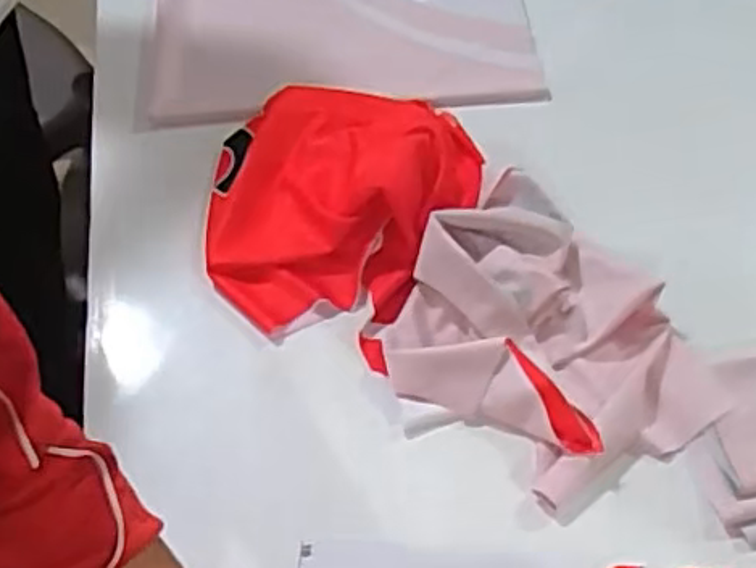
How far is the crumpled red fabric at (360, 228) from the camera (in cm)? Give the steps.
Edges: (209, 196), (479, 196)
Real span: about 22.1 cm
Span in the image = 479 - 209 = 270 px
Focal length: about 930 px
Distance from the camera = focal length * real span / span in the image = 930 * 22.1 / 270 = 76.1 cm
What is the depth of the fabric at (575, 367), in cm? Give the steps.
Edges: (429, 221), (698, 435)
Real span: about 25.8 cm
Span in the image = sqrt((698 - 429)^2 + (435 - 221)^2) = 344 px
Distance from the camera = focal length * real span / span in the image = 930 * 25.8 / 344 = 69.8 cm
